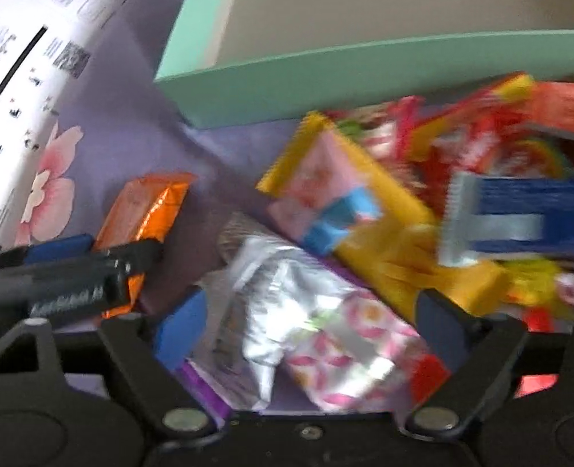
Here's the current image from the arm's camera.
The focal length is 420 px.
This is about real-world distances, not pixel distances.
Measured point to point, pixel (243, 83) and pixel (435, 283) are 157 mm apart.
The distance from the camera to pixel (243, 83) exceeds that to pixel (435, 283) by 62 mm.
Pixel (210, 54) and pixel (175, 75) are 75 mm apart.
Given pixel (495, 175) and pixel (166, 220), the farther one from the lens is pixel (166, 220).
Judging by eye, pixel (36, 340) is 76 mm from the camera.
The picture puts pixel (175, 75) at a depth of 241 mm.
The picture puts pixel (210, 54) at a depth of 303 mm.
